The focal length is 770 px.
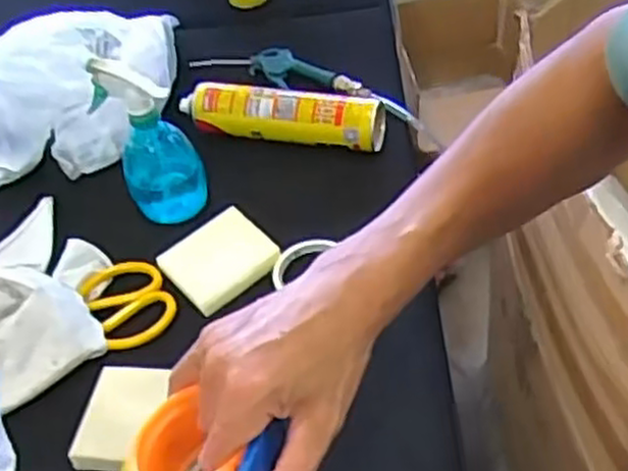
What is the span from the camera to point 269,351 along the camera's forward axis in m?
0.414

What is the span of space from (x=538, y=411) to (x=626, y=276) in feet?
1.490

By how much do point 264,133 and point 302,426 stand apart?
0.631 metres

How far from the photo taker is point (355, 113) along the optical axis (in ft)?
3.159

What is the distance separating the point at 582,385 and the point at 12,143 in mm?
754

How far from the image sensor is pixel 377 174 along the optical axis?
3.528 ft

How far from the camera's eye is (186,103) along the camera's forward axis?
103.3 cm

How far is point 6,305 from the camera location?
0.819 metres

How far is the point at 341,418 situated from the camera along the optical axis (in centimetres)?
42.6

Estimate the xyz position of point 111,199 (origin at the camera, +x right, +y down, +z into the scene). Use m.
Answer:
(-0.260, -0.045, 1.040)

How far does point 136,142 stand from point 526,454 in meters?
0.756

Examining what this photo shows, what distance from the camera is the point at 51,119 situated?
3.254 feet

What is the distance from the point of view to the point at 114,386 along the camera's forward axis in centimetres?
76.5

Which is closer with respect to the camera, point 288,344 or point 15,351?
point 288,344

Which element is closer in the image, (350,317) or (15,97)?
(350,317)

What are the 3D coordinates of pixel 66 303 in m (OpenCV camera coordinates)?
(-0.247, 0.070, 0.804)

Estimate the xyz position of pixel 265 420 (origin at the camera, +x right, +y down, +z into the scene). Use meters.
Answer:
(-0.026, 0.099, 0.413)

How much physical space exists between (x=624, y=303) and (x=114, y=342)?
516mm

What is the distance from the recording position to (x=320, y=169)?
1.059 m

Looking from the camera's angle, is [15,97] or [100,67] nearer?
[100,67]

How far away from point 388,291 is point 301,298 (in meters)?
0.051

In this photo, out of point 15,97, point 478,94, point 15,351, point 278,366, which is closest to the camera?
point 278,366

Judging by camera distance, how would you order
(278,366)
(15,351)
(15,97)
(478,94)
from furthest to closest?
(478,94) > (15,97) > (15,351) > (278,366)
